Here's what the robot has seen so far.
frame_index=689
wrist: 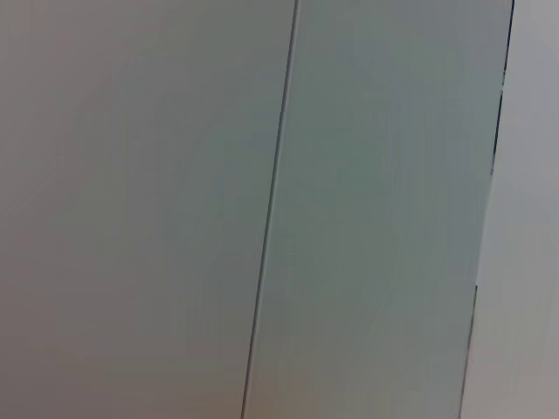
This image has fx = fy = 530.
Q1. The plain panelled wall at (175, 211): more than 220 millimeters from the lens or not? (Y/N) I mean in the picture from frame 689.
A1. Y

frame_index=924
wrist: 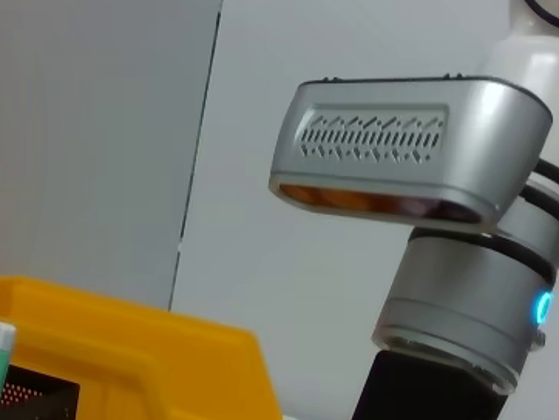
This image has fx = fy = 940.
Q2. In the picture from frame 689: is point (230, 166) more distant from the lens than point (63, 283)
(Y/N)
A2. Y

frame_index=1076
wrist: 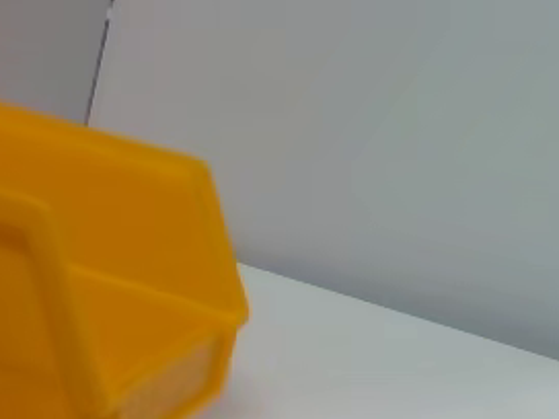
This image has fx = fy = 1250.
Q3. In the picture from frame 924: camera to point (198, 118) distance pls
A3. ~937 millimeters

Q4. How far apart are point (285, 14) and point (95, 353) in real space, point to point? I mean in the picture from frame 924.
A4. ~531 millimeters

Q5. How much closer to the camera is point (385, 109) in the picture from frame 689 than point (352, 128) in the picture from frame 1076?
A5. 384 millimeters

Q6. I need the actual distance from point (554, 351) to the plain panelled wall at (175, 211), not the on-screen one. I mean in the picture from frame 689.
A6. ~525 millimeters

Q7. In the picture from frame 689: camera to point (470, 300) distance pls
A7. ~684 millimeters

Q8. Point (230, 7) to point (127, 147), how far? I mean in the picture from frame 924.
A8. ~204 millimeters

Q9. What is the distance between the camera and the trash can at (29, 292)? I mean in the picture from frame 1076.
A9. ~434 millimeters

